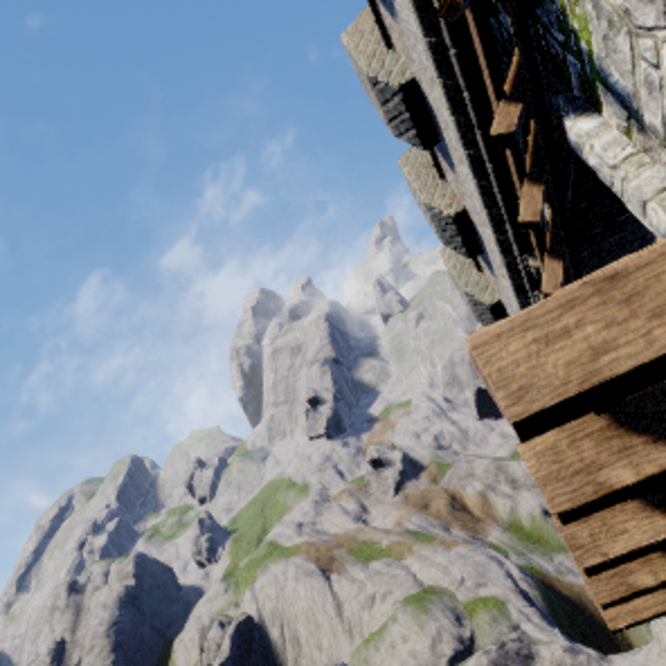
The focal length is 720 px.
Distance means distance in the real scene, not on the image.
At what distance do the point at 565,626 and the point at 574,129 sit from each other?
59401 mm

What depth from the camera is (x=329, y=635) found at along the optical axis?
2441 inches

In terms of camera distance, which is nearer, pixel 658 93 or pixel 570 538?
pixel 658 93

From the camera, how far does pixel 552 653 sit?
138 ft

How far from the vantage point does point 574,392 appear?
364cm

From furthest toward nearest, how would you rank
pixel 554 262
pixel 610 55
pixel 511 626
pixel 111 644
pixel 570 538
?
1. pixel 111 644
2. pixel 511 626
3. pixel 554 262
4. pixel 570 538
5. pixel 610 55

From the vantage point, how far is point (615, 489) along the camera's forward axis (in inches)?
192

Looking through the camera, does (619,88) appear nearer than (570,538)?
Yes

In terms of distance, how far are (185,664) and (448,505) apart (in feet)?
104

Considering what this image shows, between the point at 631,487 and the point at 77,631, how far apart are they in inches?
3324

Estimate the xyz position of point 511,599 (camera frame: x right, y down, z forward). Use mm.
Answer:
(12348, 19555, 57172)

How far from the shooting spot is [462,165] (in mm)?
10456

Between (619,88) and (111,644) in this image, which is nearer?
(619,88)

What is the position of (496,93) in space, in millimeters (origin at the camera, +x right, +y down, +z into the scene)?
(1307, -2056, 6453)

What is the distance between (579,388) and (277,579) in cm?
6820

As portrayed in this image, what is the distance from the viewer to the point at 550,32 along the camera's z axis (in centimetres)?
611

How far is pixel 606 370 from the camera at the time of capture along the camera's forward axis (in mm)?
3643

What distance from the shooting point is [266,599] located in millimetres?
66241

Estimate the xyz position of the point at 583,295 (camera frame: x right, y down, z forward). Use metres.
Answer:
(1.18, -0.19, 3.85)

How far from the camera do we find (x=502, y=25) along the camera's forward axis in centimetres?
714

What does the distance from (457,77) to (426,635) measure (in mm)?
50825

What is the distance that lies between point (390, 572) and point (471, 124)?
6095 centimetres

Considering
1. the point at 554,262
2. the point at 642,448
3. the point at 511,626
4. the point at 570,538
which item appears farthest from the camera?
the point at 511,626
